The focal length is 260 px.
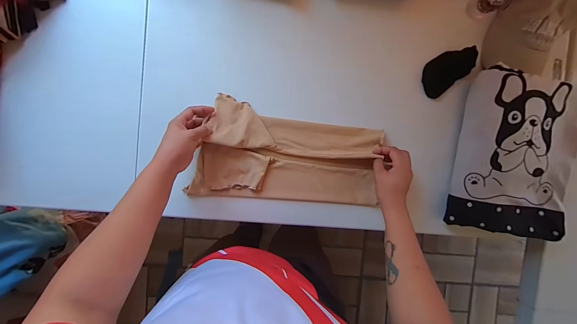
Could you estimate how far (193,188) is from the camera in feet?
1.75

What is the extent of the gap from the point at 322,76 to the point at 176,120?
1.193ft

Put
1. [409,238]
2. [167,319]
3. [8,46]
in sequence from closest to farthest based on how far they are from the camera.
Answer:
1. [167,319]
2. [409,238]
3. [8,46]

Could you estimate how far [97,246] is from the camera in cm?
32.6

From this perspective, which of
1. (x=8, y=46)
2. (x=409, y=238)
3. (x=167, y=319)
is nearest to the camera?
(x=167, y=319)

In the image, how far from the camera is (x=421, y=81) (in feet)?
1.88

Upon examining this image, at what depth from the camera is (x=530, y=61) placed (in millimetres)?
536

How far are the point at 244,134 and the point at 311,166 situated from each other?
0.507ft

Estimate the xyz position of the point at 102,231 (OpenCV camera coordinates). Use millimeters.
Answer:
(-240, 90, 338)

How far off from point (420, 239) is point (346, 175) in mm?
1068

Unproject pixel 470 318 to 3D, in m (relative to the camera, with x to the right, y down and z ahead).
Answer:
(0.947, 0.812, 1.390)

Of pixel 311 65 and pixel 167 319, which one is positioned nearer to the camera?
pixel 167 319

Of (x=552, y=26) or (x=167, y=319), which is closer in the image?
(x=167, y=319)

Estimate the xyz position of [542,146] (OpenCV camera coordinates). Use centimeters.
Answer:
(49.3, -3.0, 51.5)

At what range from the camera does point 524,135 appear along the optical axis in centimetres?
49.8

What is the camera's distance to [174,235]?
1262 millimetres

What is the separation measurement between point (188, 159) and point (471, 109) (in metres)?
0.57

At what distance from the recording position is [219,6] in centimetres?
56.3

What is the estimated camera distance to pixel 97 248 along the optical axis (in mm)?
324

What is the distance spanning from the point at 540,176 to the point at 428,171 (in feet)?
0.66

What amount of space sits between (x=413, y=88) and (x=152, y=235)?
58.2 cm

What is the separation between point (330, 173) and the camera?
0.56 m

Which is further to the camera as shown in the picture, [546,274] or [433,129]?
[546,274]
